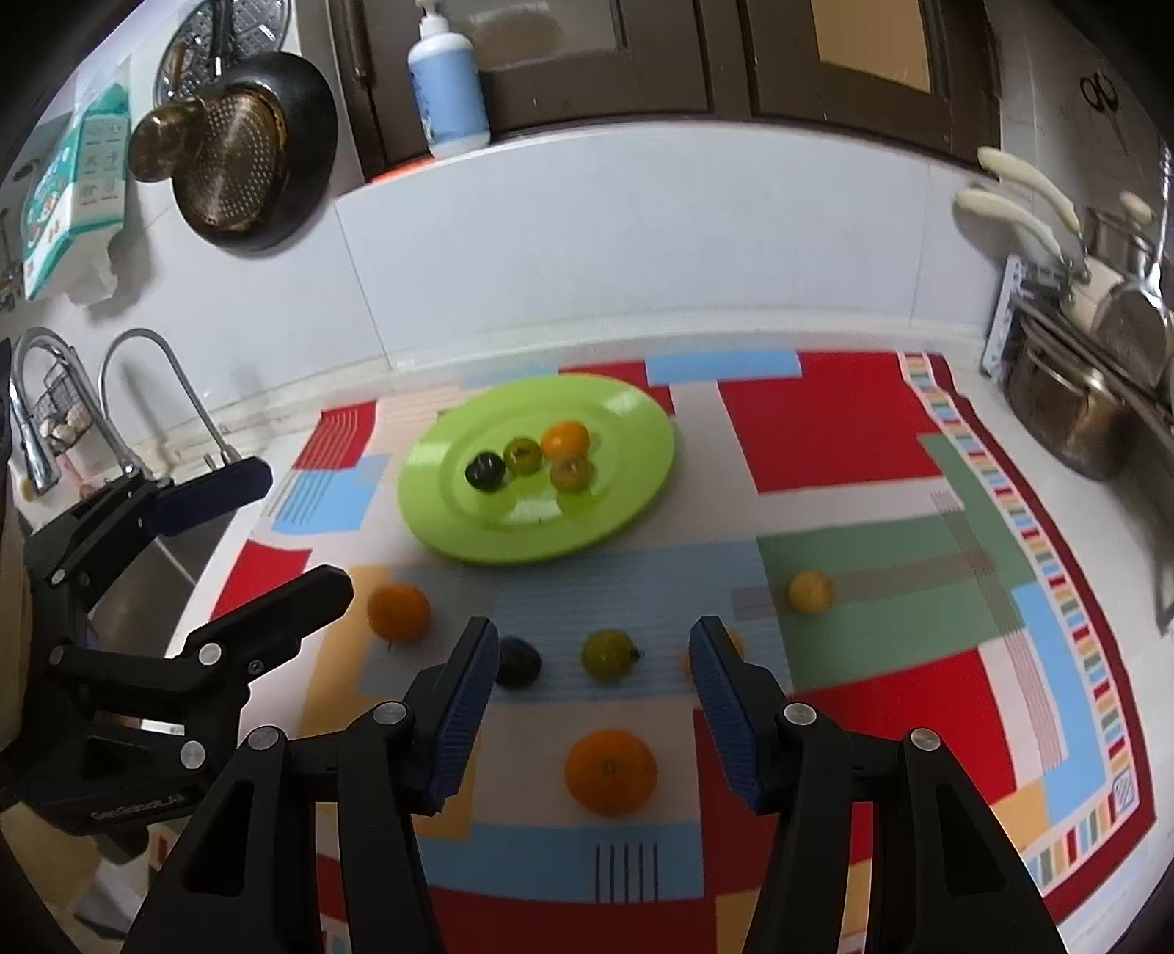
Prompt: Would you mind estimating how wide the green fruit located at (x=608, y=653) is (millimeters)? Digits only.
Response: 29

Prompt: If I'm looking through this camera, how far away is the large orange located at (x=610, y=770) (millimeters)? Digits only.
Response: 164

Prompt: What is the depth value of the patterned cloth located at (x=844, y=433) (millimeters)? Digits only.
Response: 340

Prompt: Which one is farther, camera-wise: the green fruit located at (x=608, y=653) or the green plate located at (x=630, y=419)?
Response: green plate

